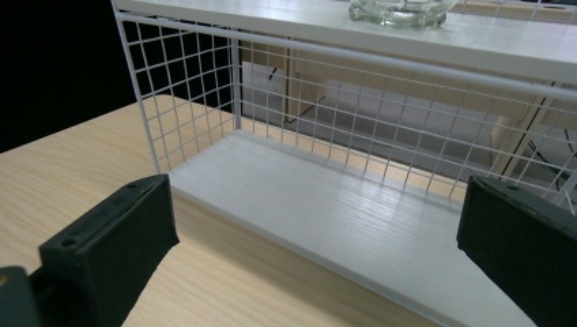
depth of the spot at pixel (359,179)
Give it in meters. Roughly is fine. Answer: 0.37 m
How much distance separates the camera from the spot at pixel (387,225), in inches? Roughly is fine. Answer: 12 in
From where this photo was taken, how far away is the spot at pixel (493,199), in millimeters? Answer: 79 mm
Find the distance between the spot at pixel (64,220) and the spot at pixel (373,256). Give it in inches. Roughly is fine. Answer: 13 in
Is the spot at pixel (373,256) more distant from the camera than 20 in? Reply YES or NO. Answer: NO
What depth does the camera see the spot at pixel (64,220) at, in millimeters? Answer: 315 mm
